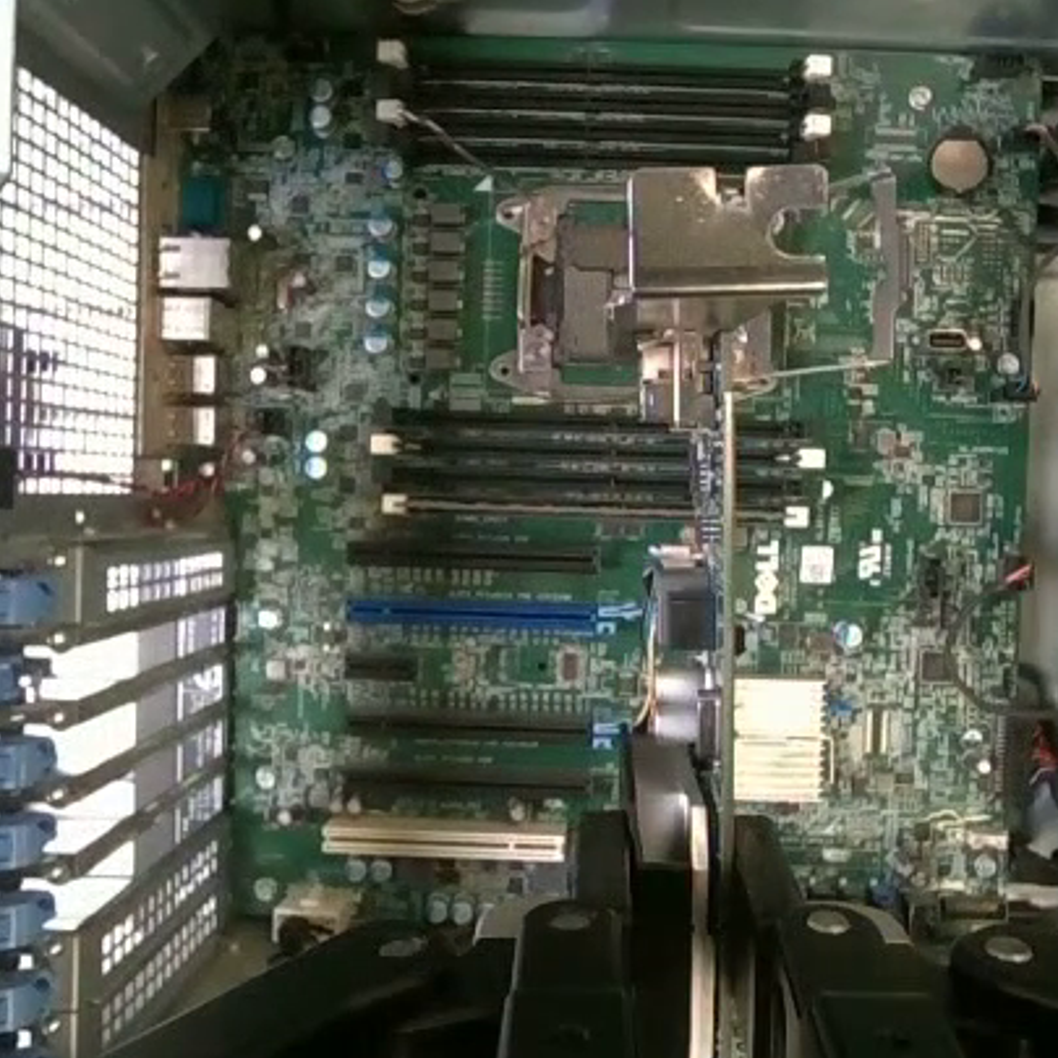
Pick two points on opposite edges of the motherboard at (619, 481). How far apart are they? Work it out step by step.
Physical size ≈ 28.8 cm
Endpoints: (223, 481), (1022, 481)
Apparent size = 1022 - 223 = 799 px
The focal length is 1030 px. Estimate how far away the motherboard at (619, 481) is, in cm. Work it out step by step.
Distance from the camera = focal length · physical size / apparent size = 1030 · 28.8 / 799 = 37.1 cm
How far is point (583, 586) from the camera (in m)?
0.37
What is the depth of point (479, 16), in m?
0.36
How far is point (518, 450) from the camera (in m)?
0.37
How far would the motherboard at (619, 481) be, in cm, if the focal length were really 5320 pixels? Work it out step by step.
Distance from the camera = focal length · physical size / apparent size = 5320 · 28.8 / 799 = 191.8 cm
